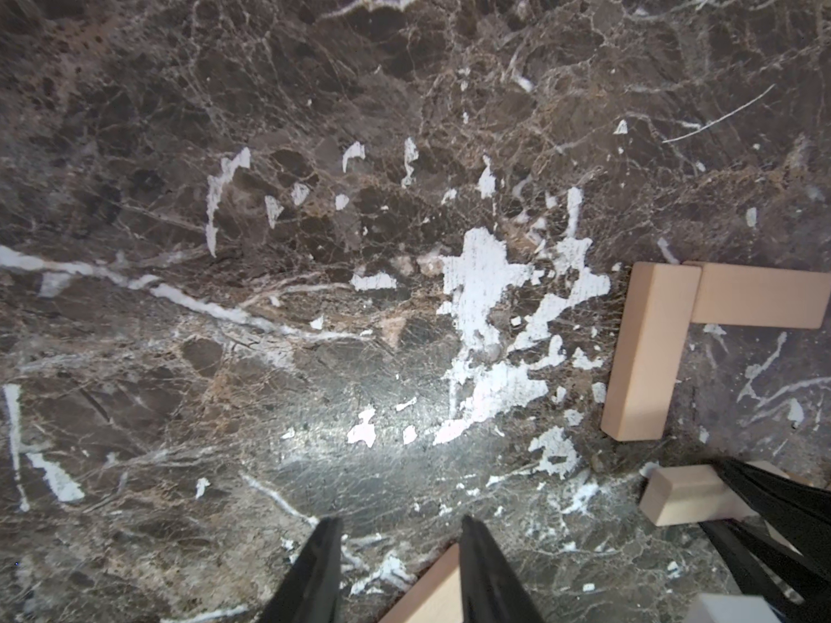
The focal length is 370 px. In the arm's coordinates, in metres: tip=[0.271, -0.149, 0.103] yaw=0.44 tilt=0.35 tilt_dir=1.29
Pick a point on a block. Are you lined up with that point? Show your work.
Block: pixel (662, 291)
Spot straight below the gripper: (360, 401)
Error right in the picture ≈ 0.150 m
Error up in the picture ≈ 0.048 m
Picture right, in the arm's axes = (cos(yaw), sin(yaw)) = (cos(0.44), sin(0.44)) = (0.905, 0.426)
Picture up, in the arm's axes = (-sin(yaw), cos(yaw)) = (-0.426, 0.905)
Move = error right × picture right + error up × picture up = 0.150 × (0.905, 0.426) + 0.048 × (-0.426, 0.905) = (0.115, 0.107) m
New position = tip + move = (0.271, -0.149) + (0.115, 0.107) = (0.386, -0.042) m
Distance to move = √(0.115² + 0.107²) = 0.157 m
Lined up (within 0.02 m)? 0.157 ≥ 0.02, so no
